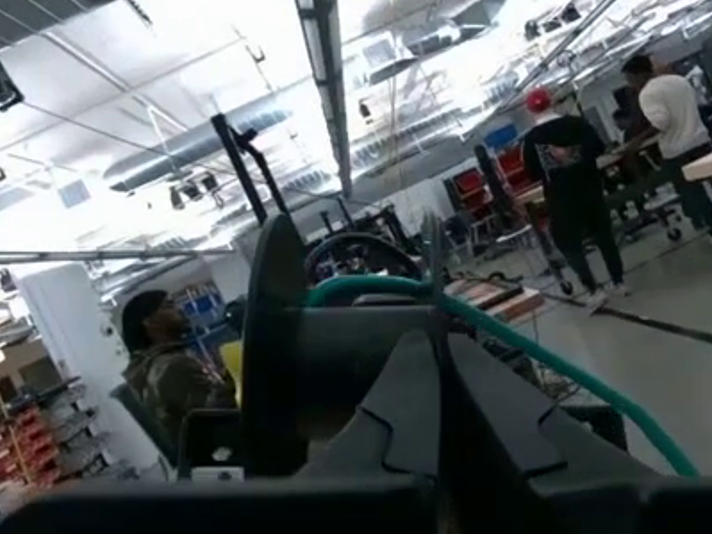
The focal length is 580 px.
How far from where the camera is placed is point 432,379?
8.4 cm

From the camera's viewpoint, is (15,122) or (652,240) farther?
(652,240)

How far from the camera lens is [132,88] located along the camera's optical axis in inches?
152.31

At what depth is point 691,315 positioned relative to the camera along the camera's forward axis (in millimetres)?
3366

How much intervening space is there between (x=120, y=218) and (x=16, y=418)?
5.715 feet

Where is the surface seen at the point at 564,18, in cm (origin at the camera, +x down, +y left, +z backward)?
(-227.3, -191.7, -514.2)

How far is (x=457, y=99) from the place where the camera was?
5.174 metres

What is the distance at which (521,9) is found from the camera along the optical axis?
16.886 feet

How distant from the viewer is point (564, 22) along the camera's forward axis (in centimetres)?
513.0

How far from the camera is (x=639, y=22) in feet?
16.300

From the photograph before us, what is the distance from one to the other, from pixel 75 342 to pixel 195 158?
1.808 meters

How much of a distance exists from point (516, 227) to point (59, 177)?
12.470ft

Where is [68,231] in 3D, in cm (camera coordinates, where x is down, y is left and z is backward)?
(-28.8, 230.0, -468.1)

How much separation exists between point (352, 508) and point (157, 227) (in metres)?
5.393

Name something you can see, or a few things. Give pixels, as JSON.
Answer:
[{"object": "green cord", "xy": [575, 372]}]

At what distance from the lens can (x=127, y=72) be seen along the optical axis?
3.718 meters

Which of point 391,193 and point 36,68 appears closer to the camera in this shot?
point 36,68

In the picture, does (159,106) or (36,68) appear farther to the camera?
(159,106)
